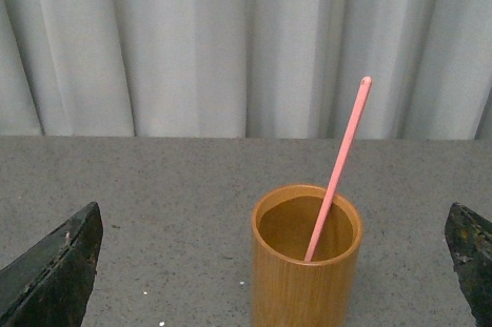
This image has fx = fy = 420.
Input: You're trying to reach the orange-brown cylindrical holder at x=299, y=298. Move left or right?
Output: Pretty sure it's right.
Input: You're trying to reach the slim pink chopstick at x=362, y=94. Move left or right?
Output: Pretty sure it's right.
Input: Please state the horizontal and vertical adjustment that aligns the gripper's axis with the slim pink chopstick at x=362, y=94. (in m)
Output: The gripper should go 0.08 m right and 0.05 m down.
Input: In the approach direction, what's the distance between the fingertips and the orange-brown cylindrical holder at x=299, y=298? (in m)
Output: Estimated 0.11 m.
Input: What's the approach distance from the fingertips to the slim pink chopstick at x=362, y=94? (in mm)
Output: 172 mm forward.
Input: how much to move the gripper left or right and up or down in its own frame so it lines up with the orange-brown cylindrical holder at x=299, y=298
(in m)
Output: It's 0.04 m right and 0.18 m down.
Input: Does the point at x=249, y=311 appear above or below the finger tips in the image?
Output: In the image, the point at x=249, y=311 is below the finger tips.
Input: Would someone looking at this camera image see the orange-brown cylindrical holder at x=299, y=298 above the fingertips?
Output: No.
